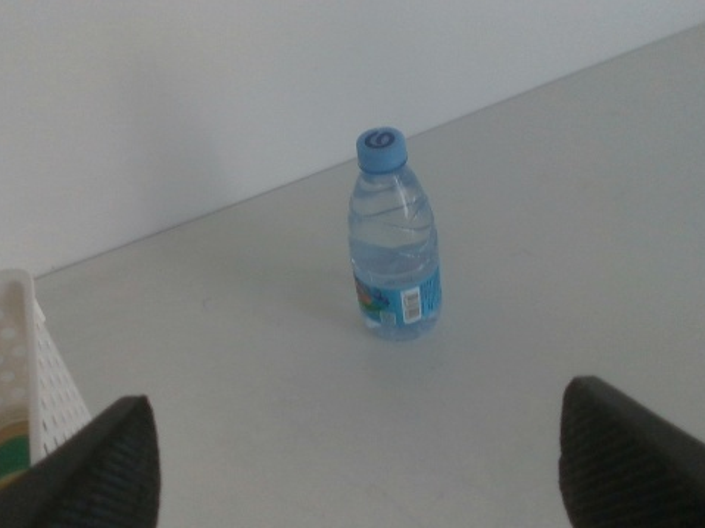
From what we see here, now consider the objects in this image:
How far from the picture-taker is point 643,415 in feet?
0.33

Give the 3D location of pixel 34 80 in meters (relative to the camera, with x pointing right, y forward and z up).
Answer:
(-0.245, 0.516, 0.142)

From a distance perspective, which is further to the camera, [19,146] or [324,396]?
[19,146]

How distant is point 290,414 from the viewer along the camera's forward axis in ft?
1.54

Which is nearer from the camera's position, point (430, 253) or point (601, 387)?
point (601, 387)

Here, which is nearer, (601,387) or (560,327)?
(601,387)

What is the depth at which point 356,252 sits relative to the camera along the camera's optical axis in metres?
0.46

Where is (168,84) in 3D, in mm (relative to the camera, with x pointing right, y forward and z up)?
(-155, 562, 151)

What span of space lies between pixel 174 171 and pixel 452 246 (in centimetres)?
26.3

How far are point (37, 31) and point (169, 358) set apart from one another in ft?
0.87

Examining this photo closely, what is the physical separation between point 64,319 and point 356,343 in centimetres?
26.1

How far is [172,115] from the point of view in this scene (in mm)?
580

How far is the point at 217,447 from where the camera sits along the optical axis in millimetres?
458

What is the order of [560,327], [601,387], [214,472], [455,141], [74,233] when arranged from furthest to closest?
[455,141] > [74,233] > [560,327] > [214,472] > [601,387]

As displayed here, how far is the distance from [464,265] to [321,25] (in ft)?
0.80

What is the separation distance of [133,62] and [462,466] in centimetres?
39.9

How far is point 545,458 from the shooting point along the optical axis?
1.377 ft

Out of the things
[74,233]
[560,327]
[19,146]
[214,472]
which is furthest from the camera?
[74,233]

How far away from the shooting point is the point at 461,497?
1.335ft

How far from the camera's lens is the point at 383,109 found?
67.1cm

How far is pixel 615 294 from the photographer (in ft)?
1.68

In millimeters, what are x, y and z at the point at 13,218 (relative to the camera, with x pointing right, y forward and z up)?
(-292, 577, 39)
